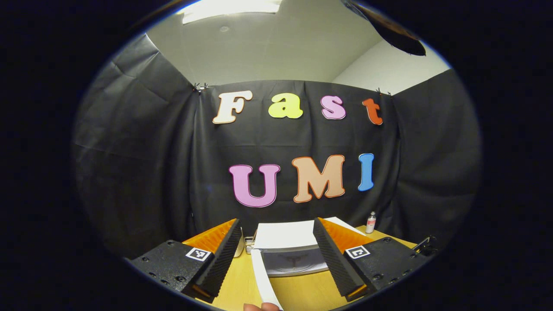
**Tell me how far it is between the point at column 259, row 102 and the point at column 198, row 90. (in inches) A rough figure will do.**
Close to 22 inches.

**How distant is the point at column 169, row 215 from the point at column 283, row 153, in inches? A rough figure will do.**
Estimated: 31 inches.

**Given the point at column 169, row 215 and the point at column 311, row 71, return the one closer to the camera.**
The point at column 169, row 215, I think.

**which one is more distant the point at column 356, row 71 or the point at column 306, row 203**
It's the point at column 356, row 71.

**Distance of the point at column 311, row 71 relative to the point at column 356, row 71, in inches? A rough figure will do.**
Somewhere around 28 inches.

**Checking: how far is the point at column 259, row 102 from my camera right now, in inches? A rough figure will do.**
Approximately 35 inches.

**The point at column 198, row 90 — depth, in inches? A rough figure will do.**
Somewhere near 34 inches.

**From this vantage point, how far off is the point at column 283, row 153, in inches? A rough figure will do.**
The camera is 32 inches from the point at column 283, row 153.

